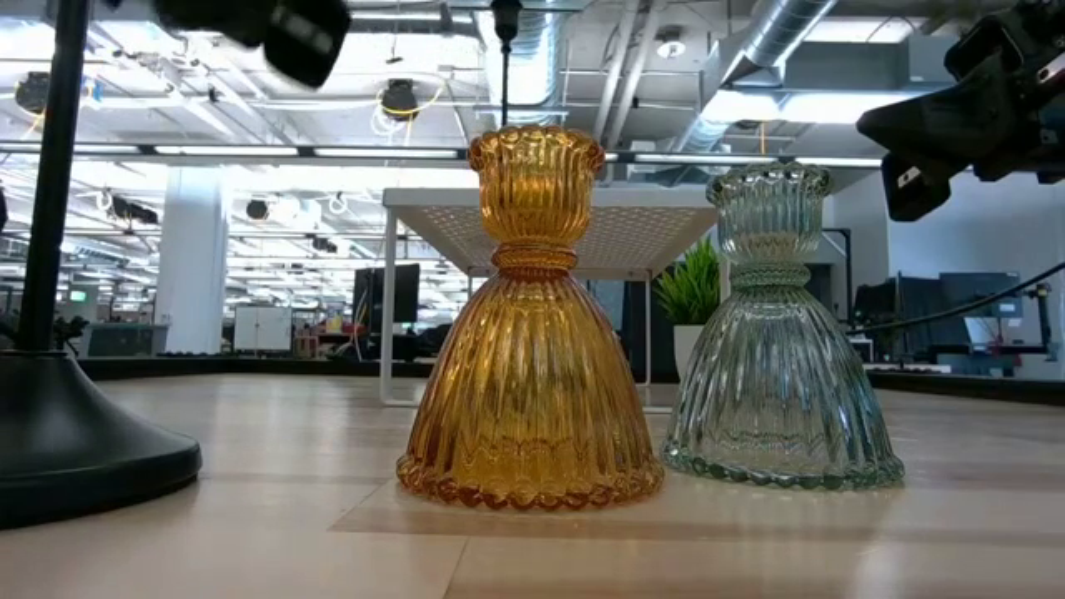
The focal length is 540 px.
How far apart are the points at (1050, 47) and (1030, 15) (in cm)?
2.4
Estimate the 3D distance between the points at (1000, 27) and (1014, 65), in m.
0.027
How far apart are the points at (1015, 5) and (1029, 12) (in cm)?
1.5
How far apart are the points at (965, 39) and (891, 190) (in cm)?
11.4
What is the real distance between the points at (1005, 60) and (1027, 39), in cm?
1.5
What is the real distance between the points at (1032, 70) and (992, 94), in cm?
2.5
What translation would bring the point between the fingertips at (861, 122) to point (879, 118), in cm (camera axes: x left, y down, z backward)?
-0.8, 0.0, 0.7
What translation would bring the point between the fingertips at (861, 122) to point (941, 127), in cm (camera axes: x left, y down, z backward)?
-3.9, 1.0, 2.0
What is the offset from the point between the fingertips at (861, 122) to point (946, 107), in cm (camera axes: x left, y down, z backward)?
-4.7, -0.5, 1.3
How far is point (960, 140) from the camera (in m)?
0.341
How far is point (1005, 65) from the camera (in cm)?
36.6
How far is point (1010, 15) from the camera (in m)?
0.360
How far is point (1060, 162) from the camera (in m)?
0.352
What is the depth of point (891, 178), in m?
0.449
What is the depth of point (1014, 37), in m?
0.356
